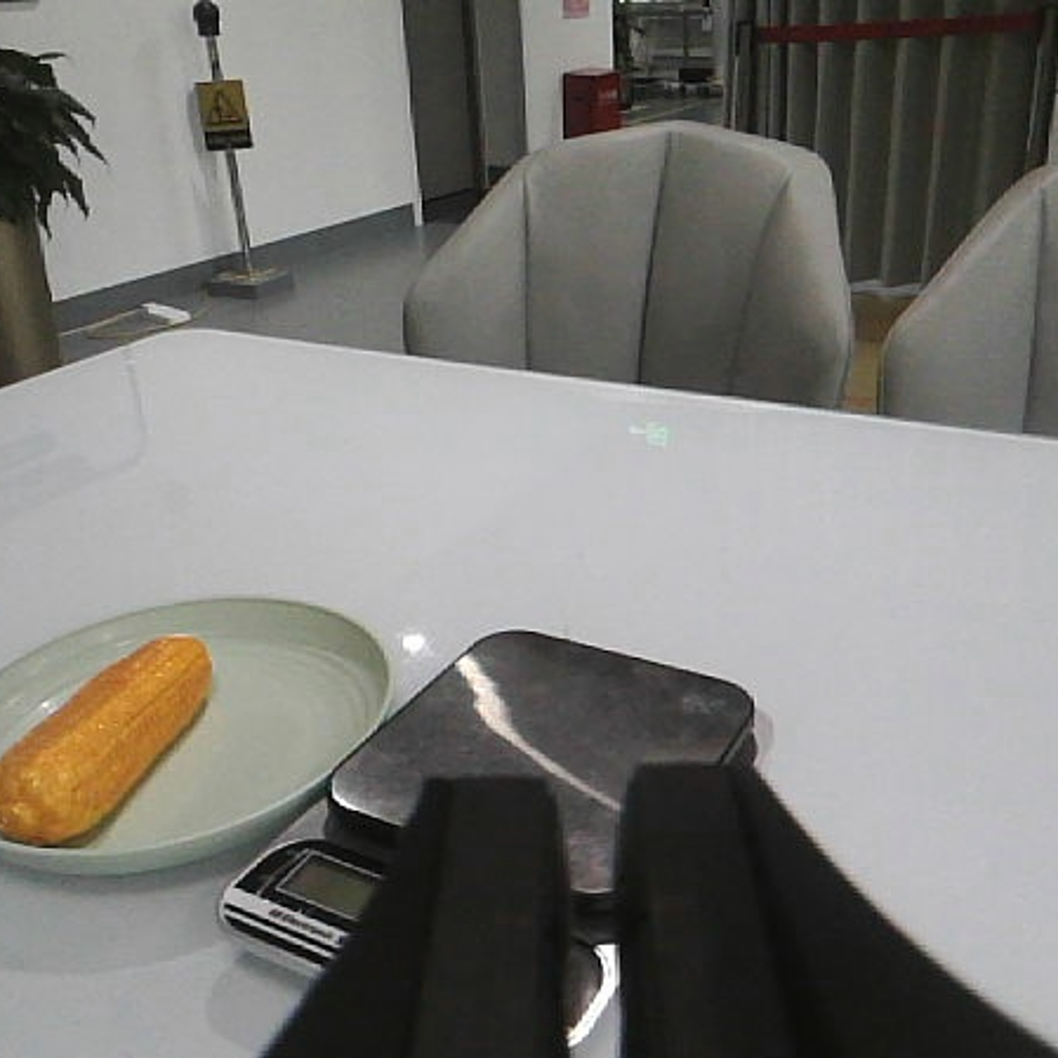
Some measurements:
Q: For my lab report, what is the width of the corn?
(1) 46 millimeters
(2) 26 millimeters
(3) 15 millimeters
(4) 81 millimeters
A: 1
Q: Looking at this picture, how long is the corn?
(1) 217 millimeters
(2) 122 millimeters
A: 2
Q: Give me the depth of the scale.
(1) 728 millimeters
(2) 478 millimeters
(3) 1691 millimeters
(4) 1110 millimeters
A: 2
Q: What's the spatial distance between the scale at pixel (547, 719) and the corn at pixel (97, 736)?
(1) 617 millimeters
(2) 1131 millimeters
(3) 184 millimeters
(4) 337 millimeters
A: 3
